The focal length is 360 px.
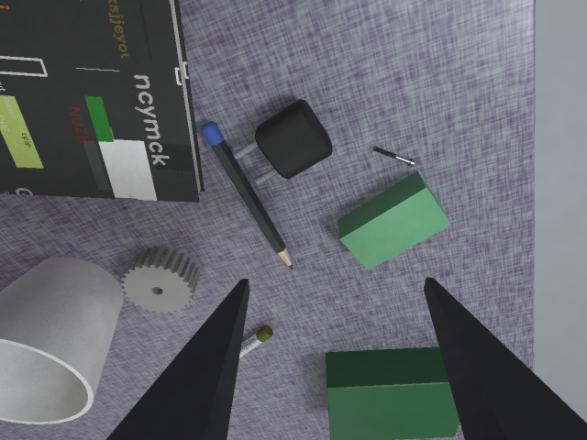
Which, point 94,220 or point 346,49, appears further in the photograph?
point 94,220

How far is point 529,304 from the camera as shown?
28.1 centimetres

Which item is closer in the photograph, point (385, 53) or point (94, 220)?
point (385, 53)

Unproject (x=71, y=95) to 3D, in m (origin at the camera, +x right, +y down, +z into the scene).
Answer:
(-0.109, -0.062, 0.189)

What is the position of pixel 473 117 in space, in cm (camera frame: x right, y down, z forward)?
(10.3, -5.8, 19.7)

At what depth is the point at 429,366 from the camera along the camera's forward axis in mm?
300

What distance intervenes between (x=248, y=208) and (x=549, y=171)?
3.591 ft

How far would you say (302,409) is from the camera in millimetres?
381

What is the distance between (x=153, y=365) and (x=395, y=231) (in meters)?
0.259

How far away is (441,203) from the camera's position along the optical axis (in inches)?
9.06

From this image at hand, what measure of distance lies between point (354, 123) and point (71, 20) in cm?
14.1

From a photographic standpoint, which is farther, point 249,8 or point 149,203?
point 149,203

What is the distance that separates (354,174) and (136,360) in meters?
0.264

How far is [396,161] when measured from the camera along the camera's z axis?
0.704 ft

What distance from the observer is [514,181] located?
0.218m

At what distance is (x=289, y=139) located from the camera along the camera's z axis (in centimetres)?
18.4

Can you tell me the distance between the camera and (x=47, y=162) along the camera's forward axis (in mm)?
211
